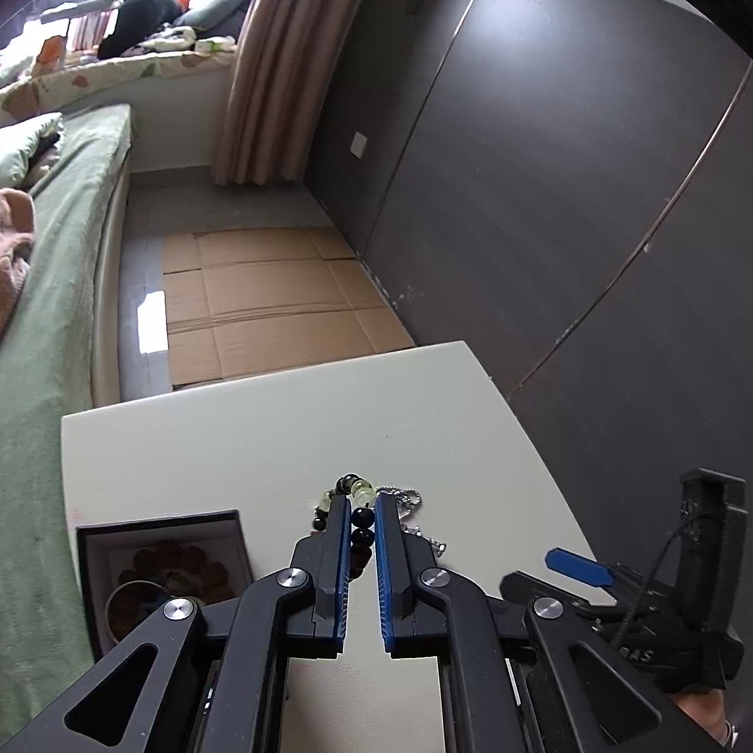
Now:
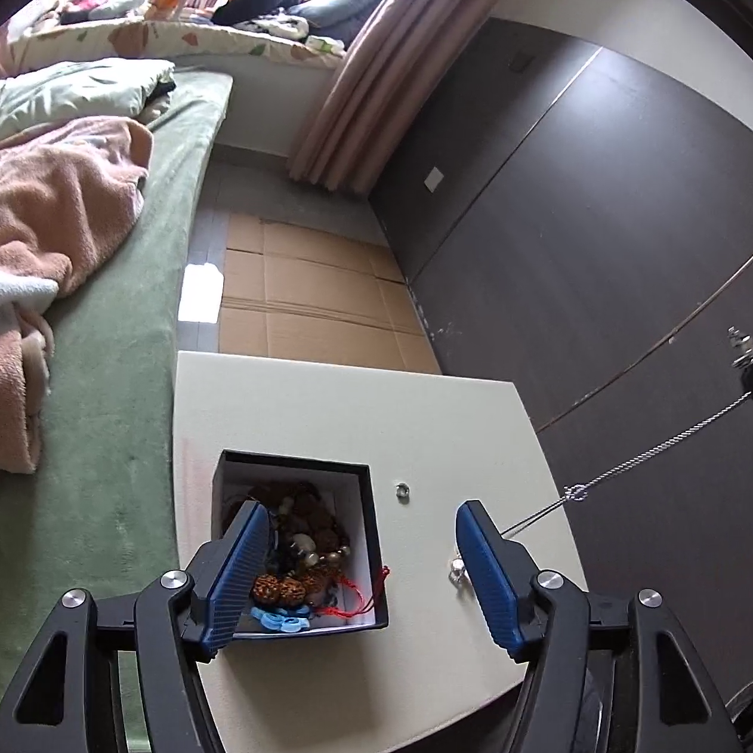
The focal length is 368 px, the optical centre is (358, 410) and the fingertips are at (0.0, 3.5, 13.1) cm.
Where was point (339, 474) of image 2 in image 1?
[213, 523]
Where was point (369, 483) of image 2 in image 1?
[241, 529]
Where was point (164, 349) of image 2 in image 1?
[54, 417]
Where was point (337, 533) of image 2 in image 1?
[230, 586]
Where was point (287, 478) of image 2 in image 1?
[166, 536]
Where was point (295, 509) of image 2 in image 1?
[184, 566]
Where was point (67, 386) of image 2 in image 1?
out of view
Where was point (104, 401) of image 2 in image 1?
[7, 488]
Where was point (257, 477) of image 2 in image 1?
[135, 540]
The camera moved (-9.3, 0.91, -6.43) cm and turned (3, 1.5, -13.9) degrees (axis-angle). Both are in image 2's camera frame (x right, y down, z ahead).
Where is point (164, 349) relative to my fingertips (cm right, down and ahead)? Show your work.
Same point in image 1: (54, 417)
Lens distortion: too large to triangulate
Estimated depth ≈ 29.6 cm
Right of the camera ≈ -17.5 cm
Down from the camera ≈ -5.5 cm
From the fingertips = (right, down, depth) - fingertips = (-17.5, -5.5, 29.6) - (0.0, 3.5, 13.1) = (-17.5, -9.0, 16.5) cm
If I closed now, would that point be between the fingertips? no
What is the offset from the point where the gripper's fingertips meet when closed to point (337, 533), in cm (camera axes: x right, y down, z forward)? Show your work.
Same point in image 1: (230, 586)
Lens distortion: too large to triangulate
Estimated depth ≈ 25.3 cm
Right of the camera ≈ -1.5 cm
Down from the camera ≈ 8.8 cm
From the fingertips = (right, down, depth) - fingertips = (-1.5, 8.8, 25.3) - (0.0, 3.5, 13.1) = (-1.5, 5.3, 12.2) cm
If I closed now, would that point be between the fingertips? no
